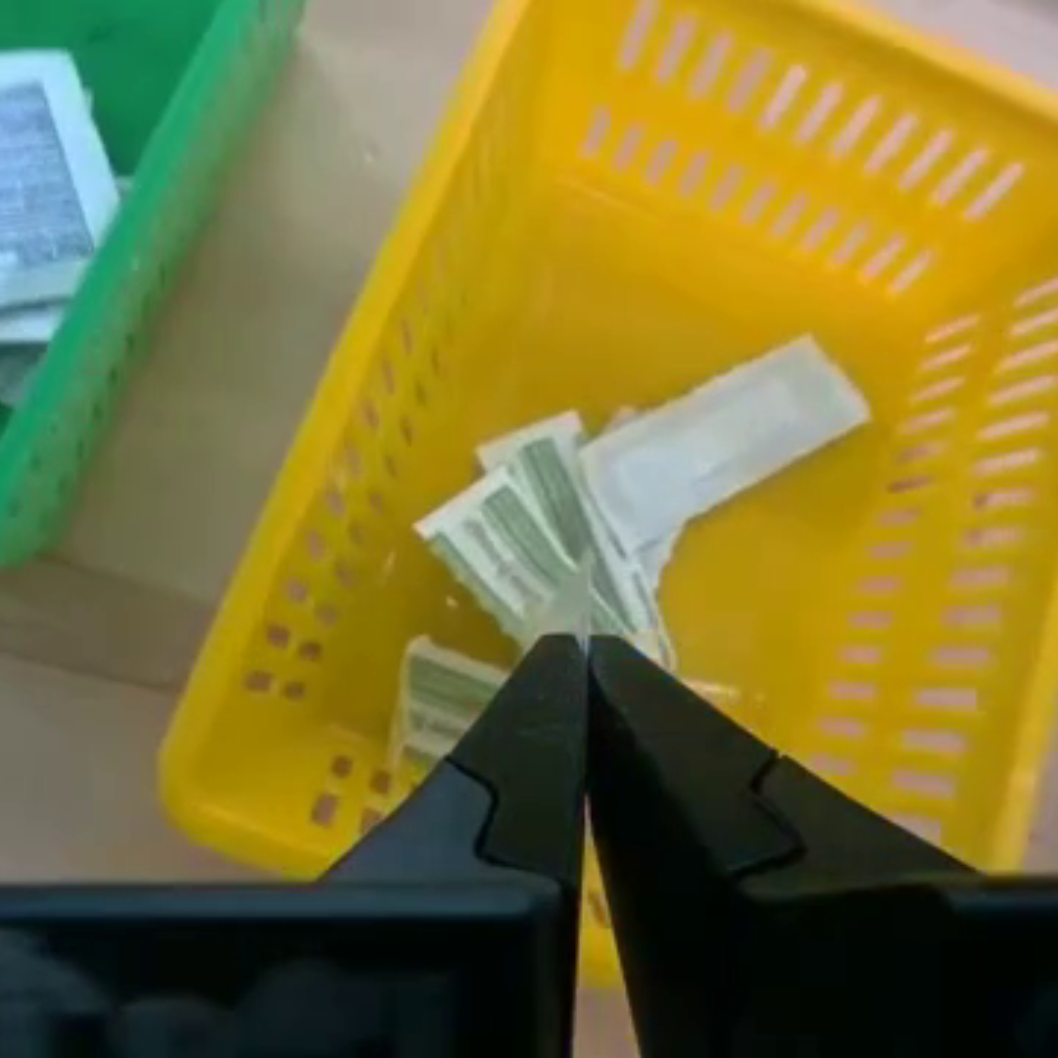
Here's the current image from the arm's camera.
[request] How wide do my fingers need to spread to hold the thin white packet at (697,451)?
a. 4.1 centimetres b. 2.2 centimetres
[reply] b.
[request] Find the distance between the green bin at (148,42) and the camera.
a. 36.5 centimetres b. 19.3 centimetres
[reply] b.
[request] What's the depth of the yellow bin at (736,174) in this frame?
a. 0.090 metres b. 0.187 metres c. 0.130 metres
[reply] b.
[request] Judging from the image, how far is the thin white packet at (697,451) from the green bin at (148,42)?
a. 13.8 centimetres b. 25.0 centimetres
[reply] a.
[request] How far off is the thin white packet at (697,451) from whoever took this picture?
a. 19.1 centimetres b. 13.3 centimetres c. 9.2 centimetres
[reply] a.
